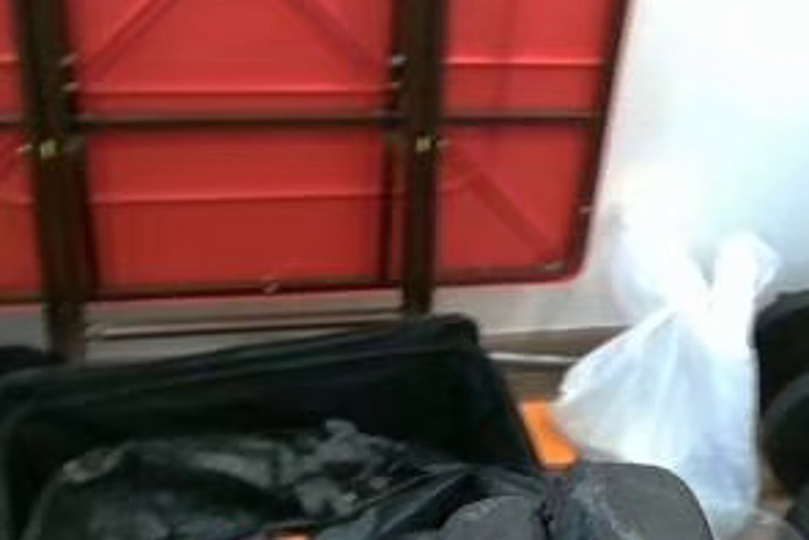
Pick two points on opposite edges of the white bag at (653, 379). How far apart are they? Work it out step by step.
Physical size ≈ 22.1 cm
Endpoints: (569, 372), (755, 389)
Size in the image = √((755 − 569)² + (389 − 372)²) = 187 px
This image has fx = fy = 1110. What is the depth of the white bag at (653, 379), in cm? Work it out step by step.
Depth = focal length × physical size / size in the image = 1110 × 22.1 / 187 = 131.2 cm
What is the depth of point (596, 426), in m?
1.338
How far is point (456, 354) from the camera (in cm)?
108.6
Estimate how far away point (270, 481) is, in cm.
100.3
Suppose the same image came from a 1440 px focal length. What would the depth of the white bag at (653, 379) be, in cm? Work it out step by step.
Depth = focal length × physical size / size in the image = 1440 × 22.1 / 187 = 170.2 cm
